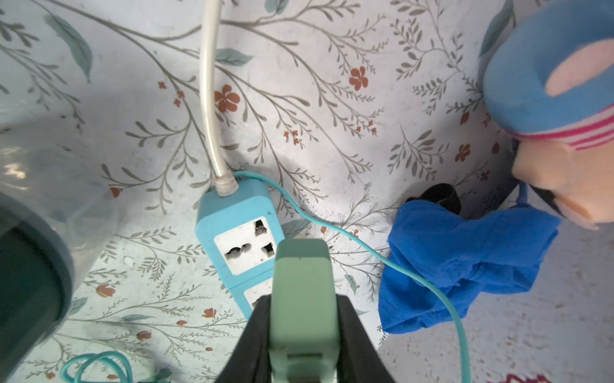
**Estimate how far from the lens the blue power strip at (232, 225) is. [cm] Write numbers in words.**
thirteen centimetres

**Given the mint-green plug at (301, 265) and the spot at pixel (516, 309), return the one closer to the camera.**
the mint-green plug at (301, 265)

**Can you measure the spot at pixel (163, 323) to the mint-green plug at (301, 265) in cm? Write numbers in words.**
eighteen centimetres

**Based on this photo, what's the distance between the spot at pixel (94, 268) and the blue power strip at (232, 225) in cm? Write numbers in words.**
twelve centimetres

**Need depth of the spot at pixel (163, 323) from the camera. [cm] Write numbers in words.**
nineteen centimetres

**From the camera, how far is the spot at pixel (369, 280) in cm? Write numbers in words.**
twenty-four centimetres

